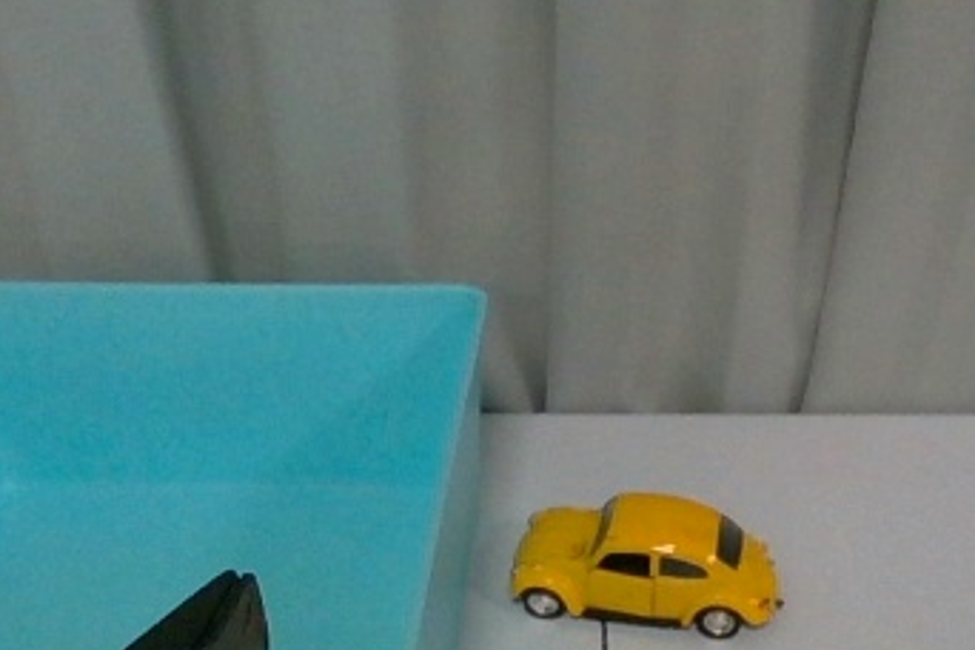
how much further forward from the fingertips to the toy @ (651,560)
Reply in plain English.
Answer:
About 10.0 inches.
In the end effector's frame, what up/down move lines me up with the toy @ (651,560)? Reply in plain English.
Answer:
Move the gripper 8.6 inches down.
